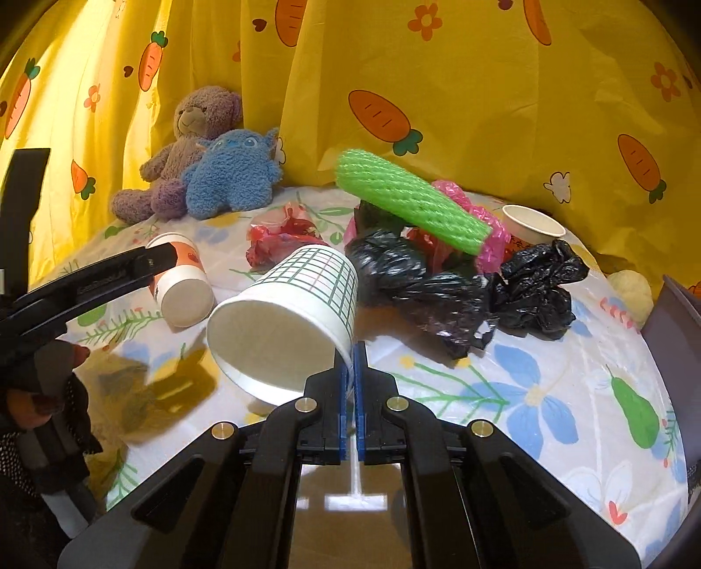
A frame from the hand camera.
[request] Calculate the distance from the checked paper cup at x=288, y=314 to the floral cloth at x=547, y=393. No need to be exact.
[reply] 19 cm
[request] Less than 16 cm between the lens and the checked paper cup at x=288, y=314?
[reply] yes
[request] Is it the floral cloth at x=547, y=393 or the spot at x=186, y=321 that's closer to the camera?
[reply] the floral cloth at x=547, y=393
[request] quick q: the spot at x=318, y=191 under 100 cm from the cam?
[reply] yes
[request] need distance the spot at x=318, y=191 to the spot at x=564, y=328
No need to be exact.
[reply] 44 cm
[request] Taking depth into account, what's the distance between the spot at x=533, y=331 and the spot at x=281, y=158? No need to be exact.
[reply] 49 cm
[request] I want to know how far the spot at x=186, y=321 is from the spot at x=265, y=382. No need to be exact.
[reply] 13 cm
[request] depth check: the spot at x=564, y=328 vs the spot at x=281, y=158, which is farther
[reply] the spot at x=281, y=158
